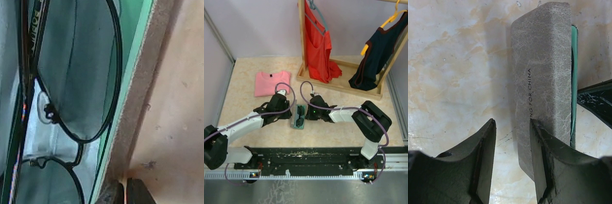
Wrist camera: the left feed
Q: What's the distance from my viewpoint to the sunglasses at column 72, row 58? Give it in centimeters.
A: roughly 14.8 cm
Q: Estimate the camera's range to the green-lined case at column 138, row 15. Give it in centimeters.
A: roughly 13.1 cm
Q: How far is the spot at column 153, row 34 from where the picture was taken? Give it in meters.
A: roughly 0.126 m
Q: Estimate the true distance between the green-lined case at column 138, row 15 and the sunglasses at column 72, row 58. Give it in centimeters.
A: roughly 3.2 cm
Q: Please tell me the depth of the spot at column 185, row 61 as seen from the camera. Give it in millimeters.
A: roughly 128 mm
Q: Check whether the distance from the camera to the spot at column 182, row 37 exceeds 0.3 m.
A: no
